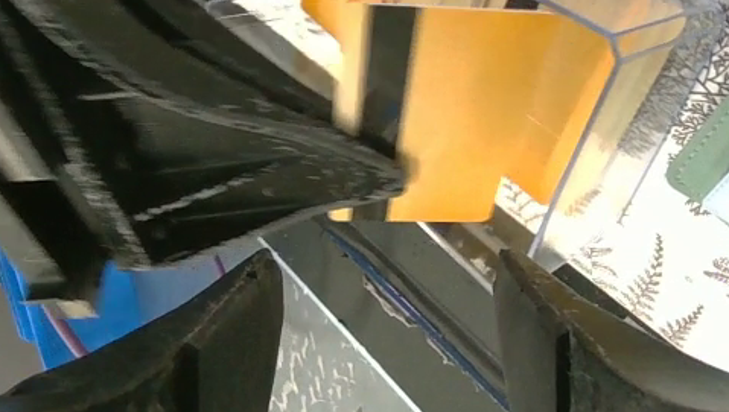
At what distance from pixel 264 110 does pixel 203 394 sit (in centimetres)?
9.4

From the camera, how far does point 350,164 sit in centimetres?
18.8

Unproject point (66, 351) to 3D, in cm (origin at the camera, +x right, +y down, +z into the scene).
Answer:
(-32.9, 16.1, 74.5)

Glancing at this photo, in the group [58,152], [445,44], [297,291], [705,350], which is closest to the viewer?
[58,152]

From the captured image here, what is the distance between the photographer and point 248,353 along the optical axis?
0.116 meters

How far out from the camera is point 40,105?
142 mm

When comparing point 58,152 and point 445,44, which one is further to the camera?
point 445,44

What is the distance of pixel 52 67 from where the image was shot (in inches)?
5.45

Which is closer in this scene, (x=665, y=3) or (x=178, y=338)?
(x=178, y=338)

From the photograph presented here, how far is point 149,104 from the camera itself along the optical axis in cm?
16.5

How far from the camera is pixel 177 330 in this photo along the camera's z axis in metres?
0.098

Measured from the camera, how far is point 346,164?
188 mm

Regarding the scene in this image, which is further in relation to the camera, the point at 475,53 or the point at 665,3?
the point at 665,3

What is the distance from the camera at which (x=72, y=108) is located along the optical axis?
147mm

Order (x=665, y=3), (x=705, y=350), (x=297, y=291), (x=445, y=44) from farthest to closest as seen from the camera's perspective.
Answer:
(x=297, y=291)
(x=705, y=350)
(x=665, y=3)
(x=445, y=44)

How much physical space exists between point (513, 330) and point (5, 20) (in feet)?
0.374

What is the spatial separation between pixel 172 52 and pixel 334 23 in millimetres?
168

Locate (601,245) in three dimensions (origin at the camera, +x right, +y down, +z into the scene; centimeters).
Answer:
(9.2, 1.5, 25.0)

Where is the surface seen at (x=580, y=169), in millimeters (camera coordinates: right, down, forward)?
(82, -14, 246)

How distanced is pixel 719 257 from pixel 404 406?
0.231 meters

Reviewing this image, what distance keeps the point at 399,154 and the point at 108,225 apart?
8.2cm

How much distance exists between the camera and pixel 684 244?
0.222 metres

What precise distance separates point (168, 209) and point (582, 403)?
13.1cm
